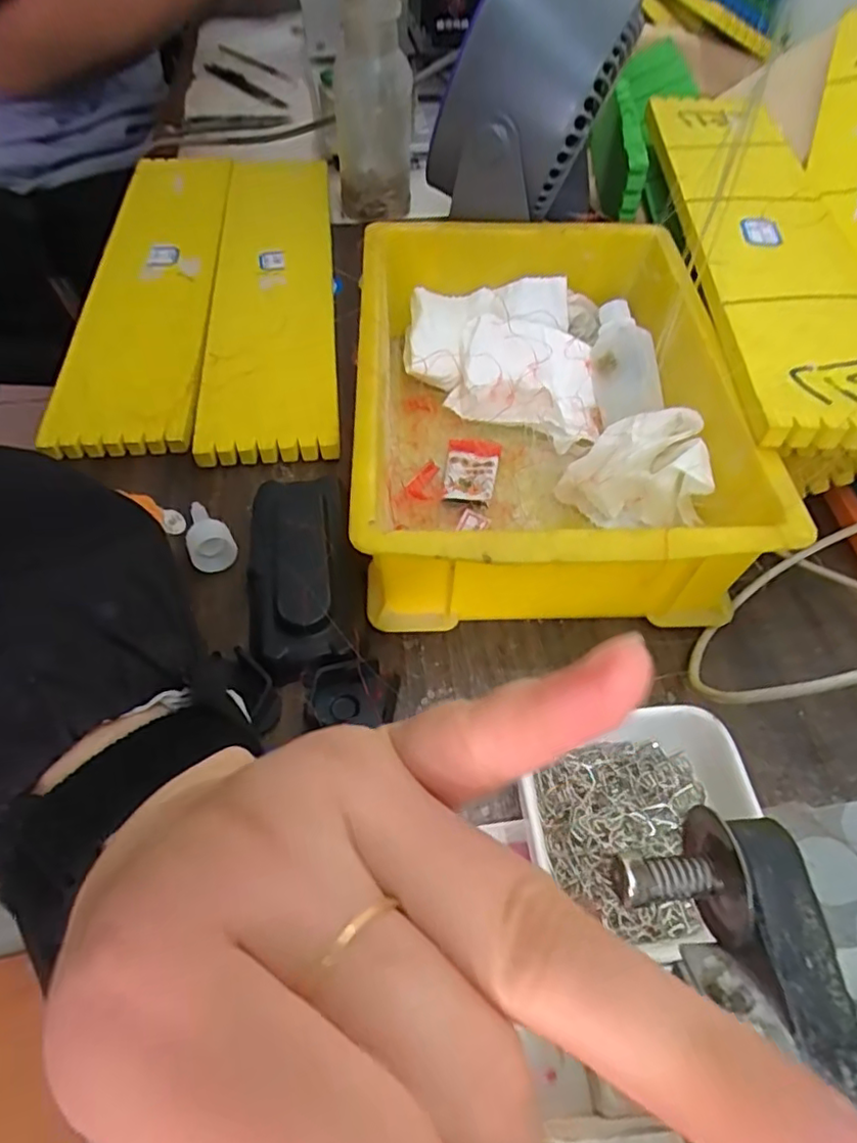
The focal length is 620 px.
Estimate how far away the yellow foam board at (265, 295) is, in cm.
44.6
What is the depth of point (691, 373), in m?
0.294
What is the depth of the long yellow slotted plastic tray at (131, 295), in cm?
44.2
